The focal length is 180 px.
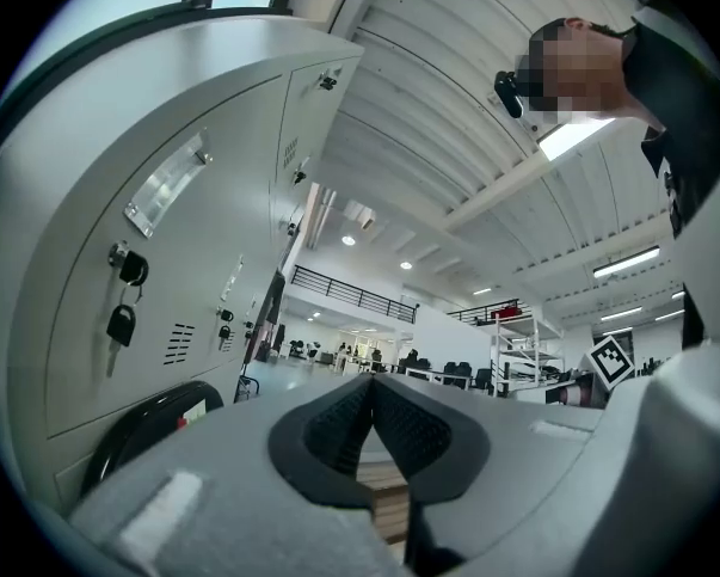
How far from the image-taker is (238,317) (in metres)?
0.478

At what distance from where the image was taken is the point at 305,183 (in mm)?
677

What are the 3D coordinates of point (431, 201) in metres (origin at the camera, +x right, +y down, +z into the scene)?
(0.858, -1.053, 1.935)

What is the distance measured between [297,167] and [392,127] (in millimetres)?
1409

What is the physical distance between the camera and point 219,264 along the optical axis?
26.3 centimetres

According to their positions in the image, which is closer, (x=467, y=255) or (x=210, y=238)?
(x=210, y=238)

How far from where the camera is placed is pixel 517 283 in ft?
8.526

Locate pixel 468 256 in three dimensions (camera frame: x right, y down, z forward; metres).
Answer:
(1.553, -0.458, 2.297)

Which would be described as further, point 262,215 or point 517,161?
point 517,161

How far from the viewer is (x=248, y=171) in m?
0.226

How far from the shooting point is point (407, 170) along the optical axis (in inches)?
64.49

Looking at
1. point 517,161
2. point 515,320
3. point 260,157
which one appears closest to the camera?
point 260,157

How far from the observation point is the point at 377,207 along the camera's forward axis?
1.882 metres

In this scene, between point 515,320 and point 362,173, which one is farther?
point 515,320

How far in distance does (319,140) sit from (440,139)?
138.5cm

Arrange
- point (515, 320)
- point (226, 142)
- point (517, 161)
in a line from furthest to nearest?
point (515, 320), point (517, 161), point (226, 142)

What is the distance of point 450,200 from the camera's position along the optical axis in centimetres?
183.1

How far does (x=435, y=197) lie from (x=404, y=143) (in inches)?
29.39

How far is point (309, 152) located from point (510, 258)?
3.242 meters

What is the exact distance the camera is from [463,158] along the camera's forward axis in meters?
1.323

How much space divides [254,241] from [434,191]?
2.032m

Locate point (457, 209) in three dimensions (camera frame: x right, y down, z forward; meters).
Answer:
(1.159, -0.938, 1.855)

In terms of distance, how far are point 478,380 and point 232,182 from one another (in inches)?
246.54
